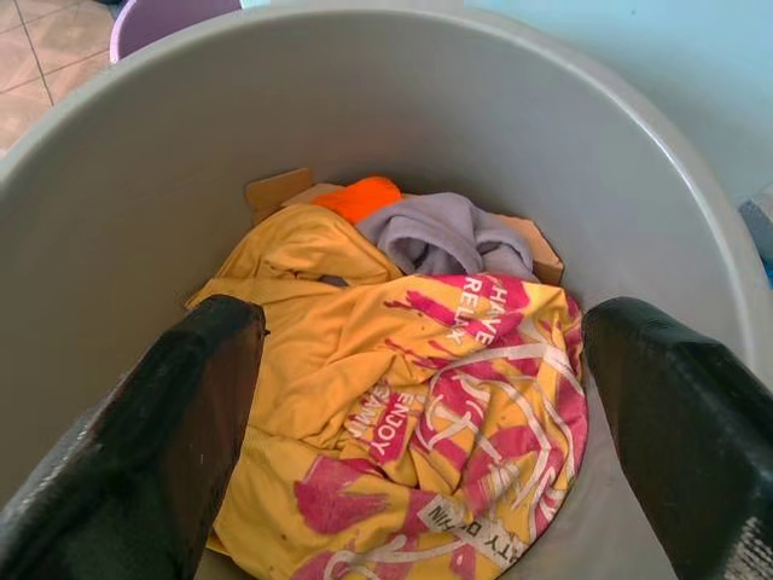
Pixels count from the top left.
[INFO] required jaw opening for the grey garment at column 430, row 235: 50 mm.
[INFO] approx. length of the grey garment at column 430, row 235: 105 mm.
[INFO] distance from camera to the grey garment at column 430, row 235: 294 mm.
